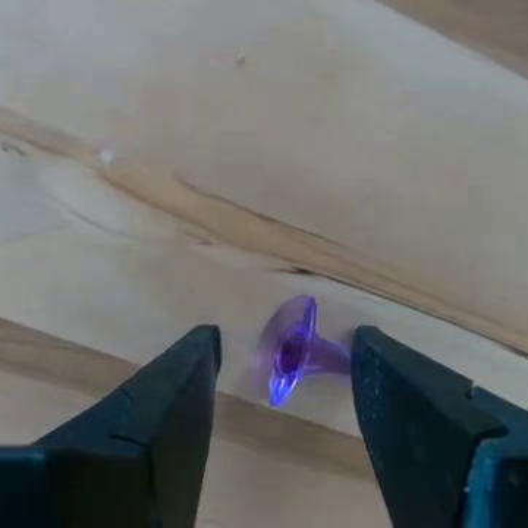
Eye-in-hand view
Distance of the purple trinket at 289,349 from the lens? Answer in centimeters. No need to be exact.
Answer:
11cm
